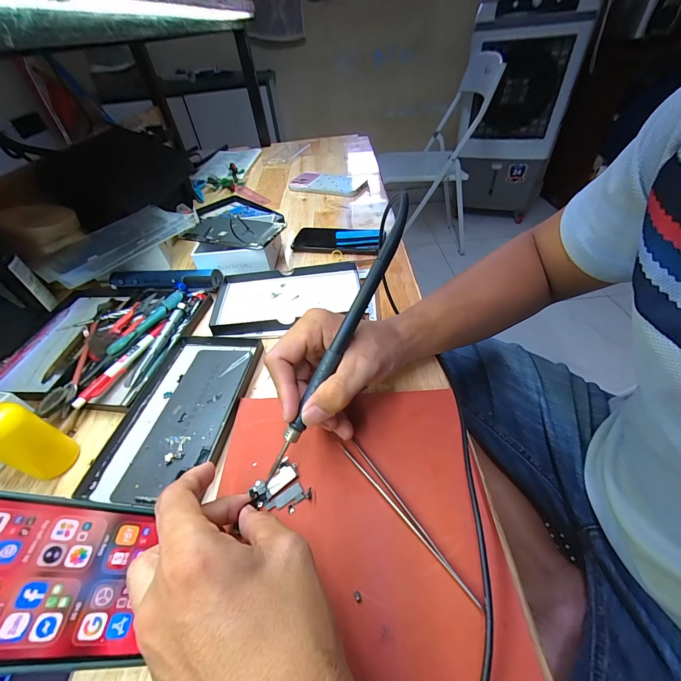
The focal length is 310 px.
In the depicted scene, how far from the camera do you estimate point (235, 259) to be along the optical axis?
41.9 cm

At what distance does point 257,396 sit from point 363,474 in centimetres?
12.8

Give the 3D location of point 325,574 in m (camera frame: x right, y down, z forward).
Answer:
(-0.009, 0.147, 0.198)

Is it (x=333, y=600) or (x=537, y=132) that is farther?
(x=537, y=132)

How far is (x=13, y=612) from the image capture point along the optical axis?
0.156 m

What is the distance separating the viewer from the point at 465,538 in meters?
0.203

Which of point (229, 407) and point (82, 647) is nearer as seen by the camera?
point (82, 647)

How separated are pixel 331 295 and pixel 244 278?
0.394ft

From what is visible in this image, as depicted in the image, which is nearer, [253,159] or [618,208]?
[618,208]

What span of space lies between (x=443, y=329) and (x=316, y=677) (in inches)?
9.51

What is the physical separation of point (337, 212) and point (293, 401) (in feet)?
1.463

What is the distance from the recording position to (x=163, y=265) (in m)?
0.470

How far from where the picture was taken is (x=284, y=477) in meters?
0.239

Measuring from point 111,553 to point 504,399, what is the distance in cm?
45.0

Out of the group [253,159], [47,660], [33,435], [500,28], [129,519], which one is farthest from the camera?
[500,28]

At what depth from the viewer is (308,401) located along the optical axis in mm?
220

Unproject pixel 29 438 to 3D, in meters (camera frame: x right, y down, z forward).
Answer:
(-0.237, 0.074, 0.239)

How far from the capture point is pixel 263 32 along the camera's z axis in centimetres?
96.9

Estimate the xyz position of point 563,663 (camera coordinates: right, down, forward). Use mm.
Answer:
(232, 336, 326)

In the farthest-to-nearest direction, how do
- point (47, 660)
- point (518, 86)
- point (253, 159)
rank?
point (518, 86)
point (253, 159)
point (47, 660)

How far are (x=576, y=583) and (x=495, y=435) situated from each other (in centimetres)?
17.3

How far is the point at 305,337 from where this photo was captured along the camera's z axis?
0.749 feet

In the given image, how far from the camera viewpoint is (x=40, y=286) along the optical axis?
0.396 m
